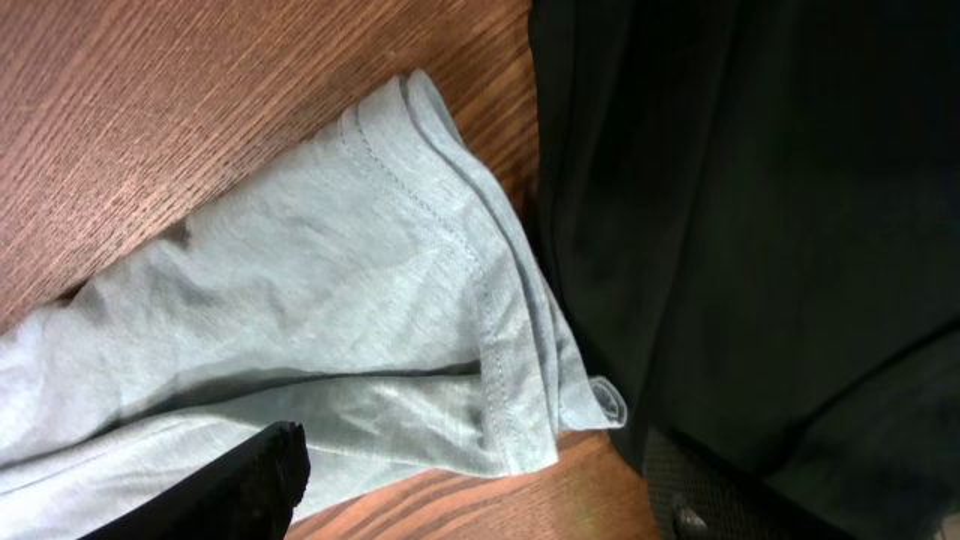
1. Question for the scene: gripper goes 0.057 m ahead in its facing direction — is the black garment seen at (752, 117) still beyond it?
yes
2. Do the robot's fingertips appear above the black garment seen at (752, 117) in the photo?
no
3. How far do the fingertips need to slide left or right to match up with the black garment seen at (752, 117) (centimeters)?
right: 8.4
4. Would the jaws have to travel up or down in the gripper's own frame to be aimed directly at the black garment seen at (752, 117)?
up
